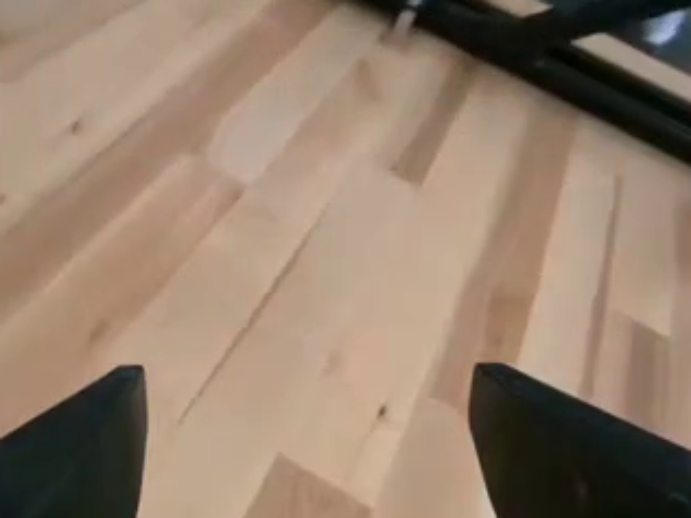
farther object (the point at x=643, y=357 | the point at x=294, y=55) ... The point at x=294, y=55.
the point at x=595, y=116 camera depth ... 633 millimetres.
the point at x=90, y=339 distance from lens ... 302 millimetres.
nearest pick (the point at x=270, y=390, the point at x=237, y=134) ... The point at x=270, y=390.
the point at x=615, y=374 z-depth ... 416 millimetres.
